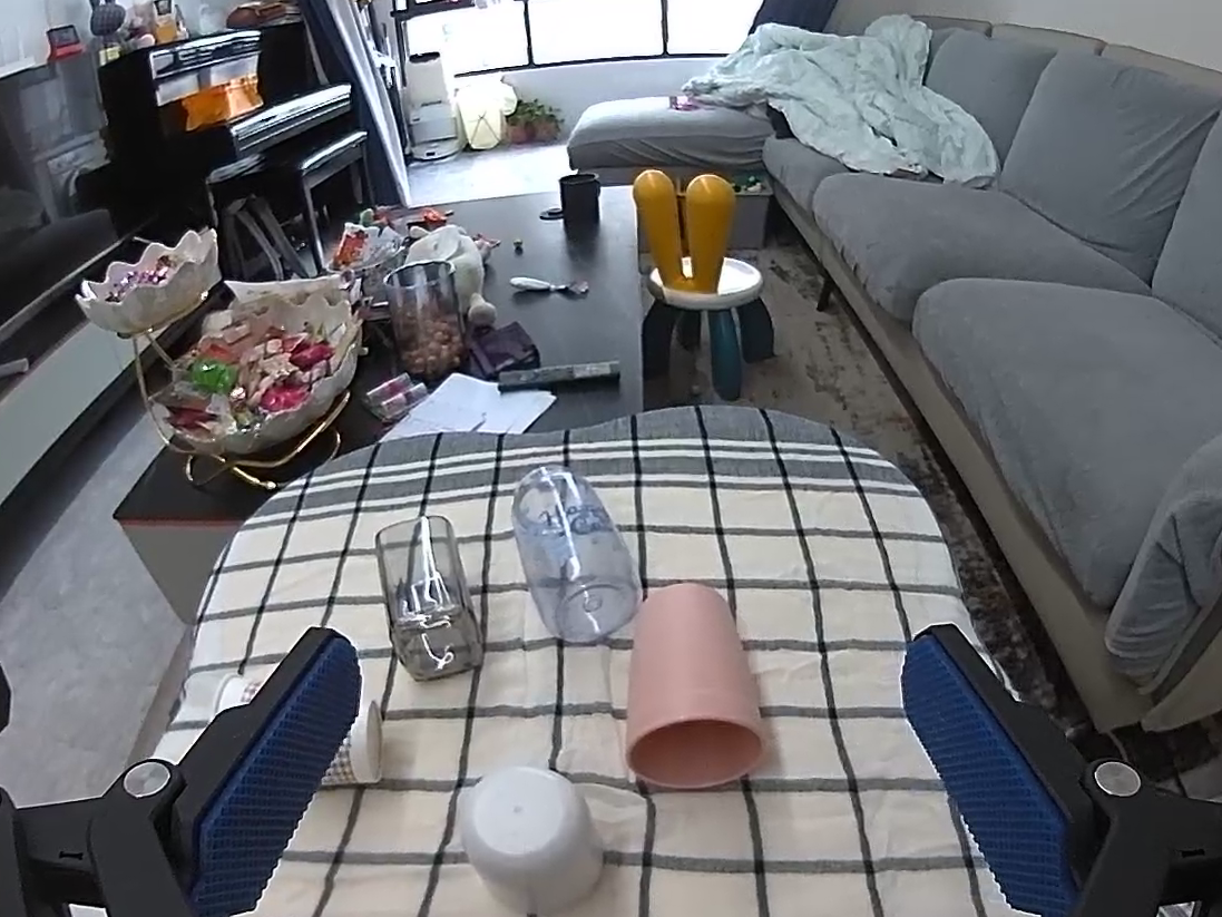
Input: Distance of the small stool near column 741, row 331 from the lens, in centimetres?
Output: 166cm from the camera.
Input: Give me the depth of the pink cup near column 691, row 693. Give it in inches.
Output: It's 13in away.
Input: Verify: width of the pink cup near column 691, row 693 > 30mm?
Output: yes
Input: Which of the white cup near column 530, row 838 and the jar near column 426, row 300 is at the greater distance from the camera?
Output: The jar.
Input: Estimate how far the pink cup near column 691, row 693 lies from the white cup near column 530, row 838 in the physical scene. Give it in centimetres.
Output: Around 11cm.
